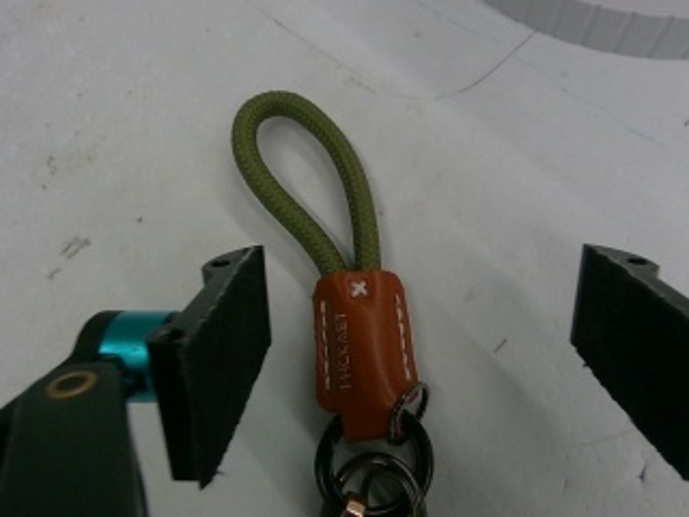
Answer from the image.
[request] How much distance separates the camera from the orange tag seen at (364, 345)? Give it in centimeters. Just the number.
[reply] 11.1
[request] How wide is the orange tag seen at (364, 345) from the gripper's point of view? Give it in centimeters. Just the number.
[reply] 2.3
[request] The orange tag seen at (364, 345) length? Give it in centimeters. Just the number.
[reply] 3.9
